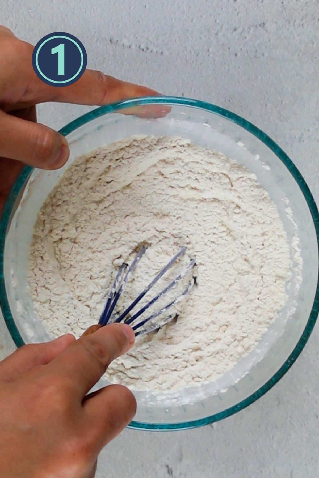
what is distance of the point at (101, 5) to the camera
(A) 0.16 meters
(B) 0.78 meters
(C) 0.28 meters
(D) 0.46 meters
D
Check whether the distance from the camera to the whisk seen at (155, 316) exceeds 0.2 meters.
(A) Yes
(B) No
A
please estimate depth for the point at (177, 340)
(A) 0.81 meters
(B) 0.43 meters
B
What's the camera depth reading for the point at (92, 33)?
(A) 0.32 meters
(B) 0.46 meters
B
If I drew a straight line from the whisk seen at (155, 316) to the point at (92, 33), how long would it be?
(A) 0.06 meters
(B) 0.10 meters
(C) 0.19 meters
C
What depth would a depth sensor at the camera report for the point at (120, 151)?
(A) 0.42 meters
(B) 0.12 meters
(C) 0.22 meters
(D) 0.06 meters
A
